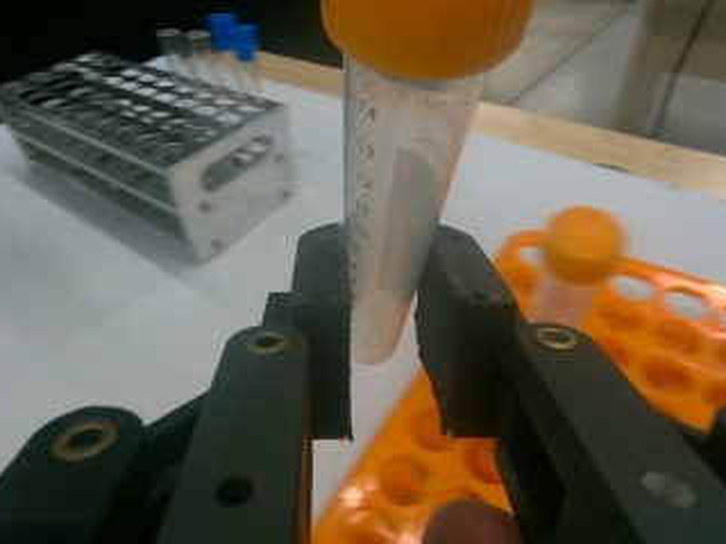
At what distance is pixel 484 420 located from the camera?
85mm

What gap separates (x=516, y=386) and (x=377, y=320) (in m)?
0.03

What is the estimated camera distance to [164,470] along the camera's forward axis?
65 millimetres

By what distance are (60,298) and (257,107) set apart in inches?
7.15

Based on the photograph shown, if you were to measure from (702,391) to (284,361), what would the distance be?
18.8 centimetres

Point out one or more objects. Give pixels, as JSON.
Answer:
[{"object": "orange-capped tube", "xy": [400, 205]}]

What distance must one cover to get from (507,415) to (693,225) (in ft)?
1.06

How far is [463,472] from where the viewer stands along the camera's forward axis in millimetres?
170

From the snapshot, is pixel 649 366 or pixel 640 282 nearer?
pixel 649 366

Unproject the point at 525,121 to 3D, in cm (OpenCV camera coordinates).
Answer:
(16.0, -15.0, 49.3)

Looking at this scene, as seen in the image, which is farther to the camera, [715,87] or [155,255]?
[715,87]

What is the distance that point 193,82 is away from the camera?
0.36 m

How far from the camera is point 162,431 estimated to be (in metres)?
0.07

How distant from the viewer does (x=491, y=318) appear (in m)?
0.08

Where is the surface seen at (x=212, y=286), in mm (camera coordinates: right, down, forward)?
(-97, 9, 315)

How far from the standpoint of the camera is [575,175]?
1.257 ft

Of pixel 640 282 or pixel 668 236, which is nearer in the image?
pixel 640 282

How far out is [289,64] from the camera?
64.5 cm
